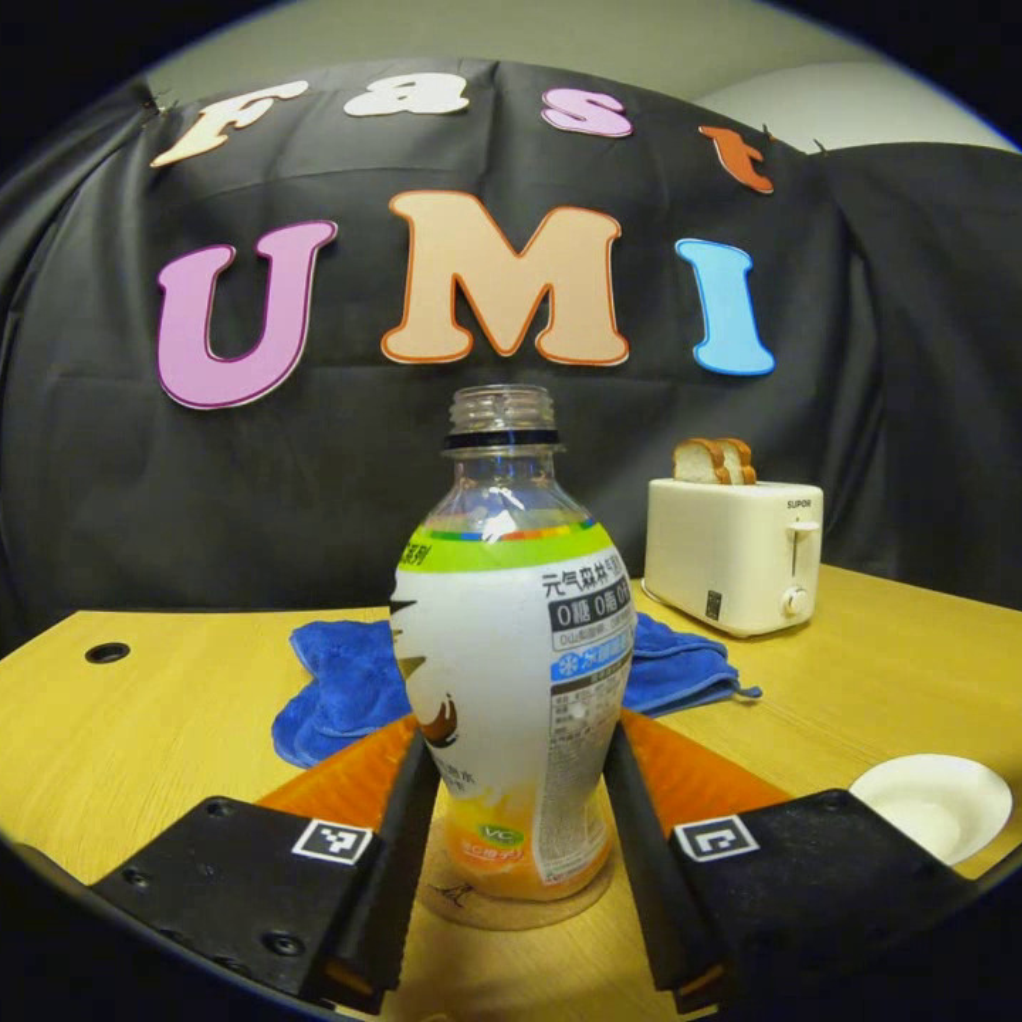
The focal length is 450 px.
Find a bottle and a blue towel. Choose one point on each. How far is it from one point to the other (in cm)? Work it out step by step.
Bottle: pixel (514, 615), depth: about 8.1 cm
Blue towel: pixel (349, 700), depth: about 26.1 cm
Difference in the image plane: about 16.1 cm
Depth difference = 26.1 - 8.1 = 18.0 cm
Straight-line distance = sqrt(difference in the image plane^2 + depth difference^2) = sqrt(16.1^2 + 18.0^2) = 24.1 cm
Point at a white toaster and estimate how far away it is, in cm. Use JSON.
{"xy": [734, 534], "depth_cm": 37.7}
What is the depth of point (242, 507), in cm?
48.8
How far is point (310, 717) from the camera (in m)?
0.249
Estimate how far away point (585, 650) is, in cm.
8.5
